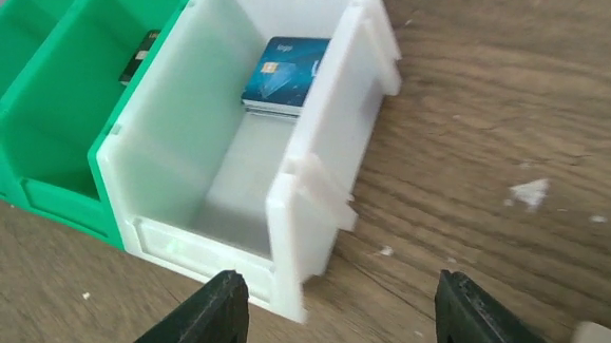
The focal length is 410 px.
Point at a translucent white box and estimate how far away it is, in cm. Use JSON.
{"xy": [216, 188], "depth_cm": 27.6}
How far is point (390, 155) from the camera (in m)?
0.24
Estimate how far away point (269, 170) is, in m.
0.27
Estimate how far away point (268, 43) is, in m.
0.29
